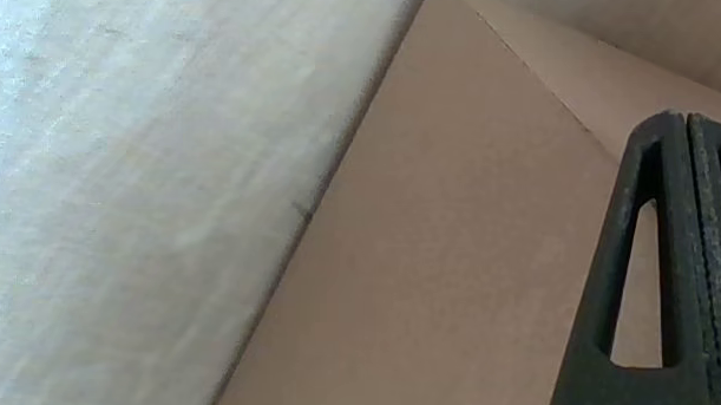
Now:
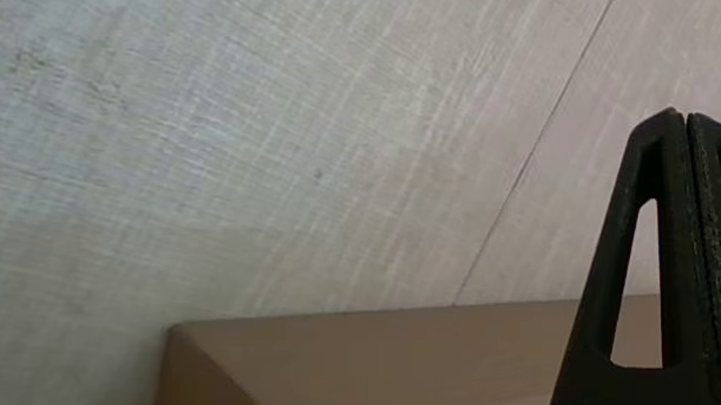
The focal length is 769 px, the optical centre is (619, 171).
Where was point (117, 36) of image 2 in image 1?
out of view
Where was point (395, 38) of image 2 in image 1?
out of view
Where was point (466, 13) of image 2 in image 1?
out of view
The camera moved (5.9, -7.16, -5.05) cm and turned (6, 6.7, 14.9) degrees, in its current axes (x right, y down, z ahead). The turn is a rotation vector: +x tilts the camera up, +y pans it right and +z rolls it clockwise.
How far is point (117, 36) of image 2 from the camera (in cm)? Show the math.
In image 1: out of view, so can't triangulate
Depth by eye ≈ 20.1 cm
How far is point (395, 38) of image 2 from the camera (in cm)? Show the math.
In image 1: out of view, so can't triangulate
Depth by eye ≈ 26.1 cm
